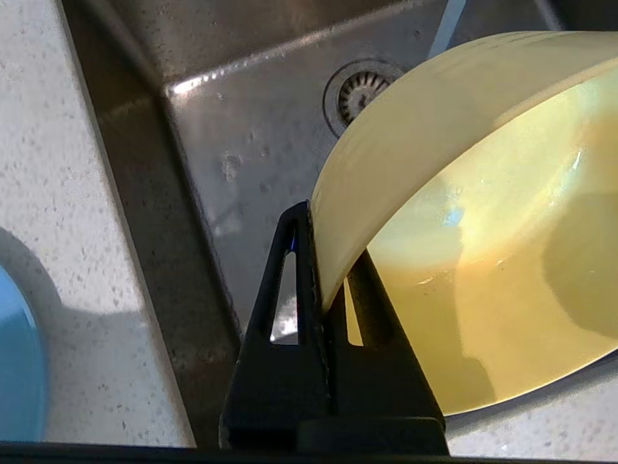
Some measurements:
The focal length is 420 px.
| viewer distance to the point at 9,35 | 27.2 cm |
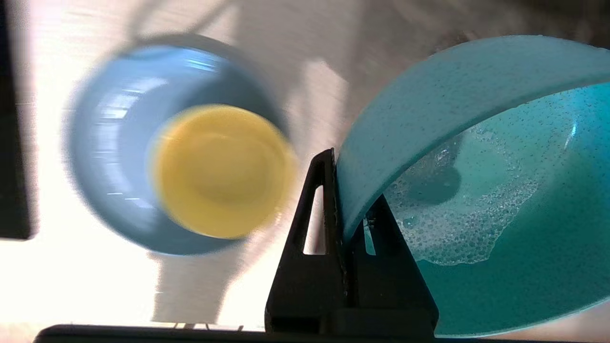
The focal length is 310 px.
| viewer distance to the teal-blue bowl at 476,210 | 15.6 cm |
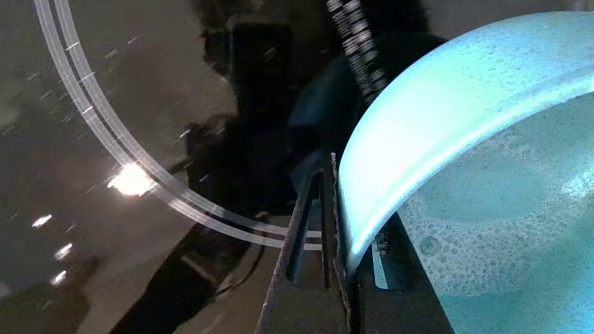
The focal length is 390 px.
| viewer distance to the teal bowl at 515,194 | 15.4 cm |
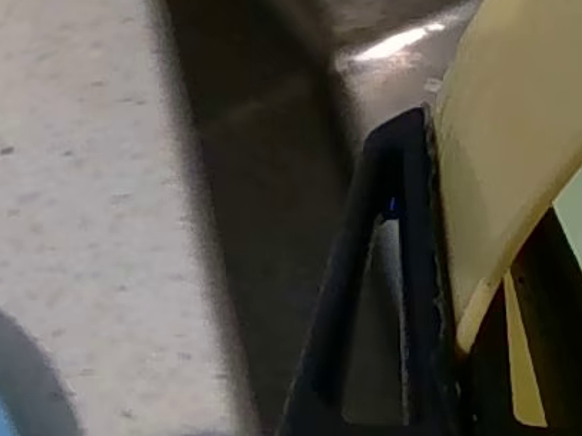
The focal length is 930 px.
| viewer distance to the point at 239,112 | 35.8 cm |
